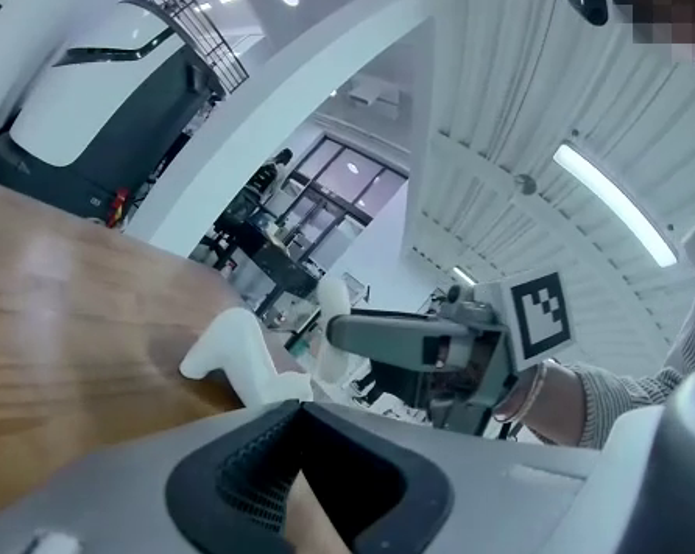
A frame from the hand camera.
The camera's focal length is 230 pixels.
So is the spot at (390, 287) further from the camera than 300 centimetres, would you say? Yep
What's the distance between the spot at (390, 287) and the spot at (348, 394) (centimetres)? 270.4 centimetres
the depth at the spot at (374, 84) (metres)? 5.026 metres
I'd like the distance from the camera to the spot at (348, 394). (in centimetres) 276.6 centimetres
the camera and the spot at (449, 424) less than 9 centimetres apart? Nope
